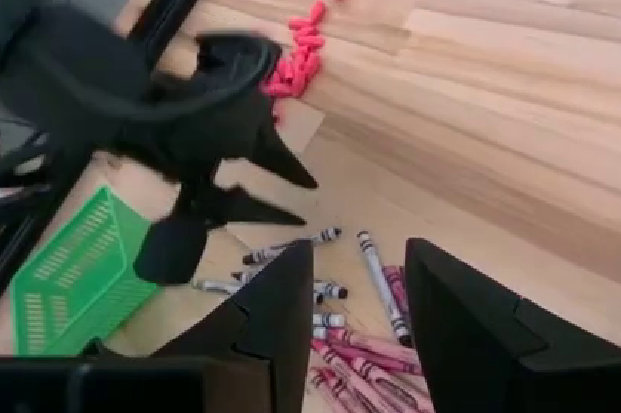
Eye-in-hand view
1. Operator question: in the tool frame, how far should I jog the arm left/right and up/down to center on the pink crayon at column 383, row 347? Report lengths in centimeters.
3.0 centimeters to the right, then 15.3 centimeters down.
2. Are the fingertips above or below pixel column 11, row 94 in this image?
Below.
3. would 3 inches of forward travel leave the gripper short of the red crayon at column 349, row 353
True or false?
True.
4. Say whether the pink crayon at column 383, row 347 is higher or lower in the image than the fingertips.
Lower.
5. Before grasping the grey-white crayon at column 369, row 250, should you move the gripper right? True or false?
True.
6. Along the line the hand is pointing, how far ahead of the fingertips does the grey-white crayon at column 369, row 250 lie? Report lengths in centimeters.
Around 20.8 centimeters.
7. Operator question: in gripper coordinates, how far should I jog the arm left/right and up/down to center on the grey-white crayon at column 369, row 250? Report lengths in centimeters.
2.6 centimeters to the right, then 11.7 centimeters down.
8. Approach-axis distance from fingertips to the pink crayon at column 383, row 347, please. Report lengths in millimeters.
Around 150 millimeters.
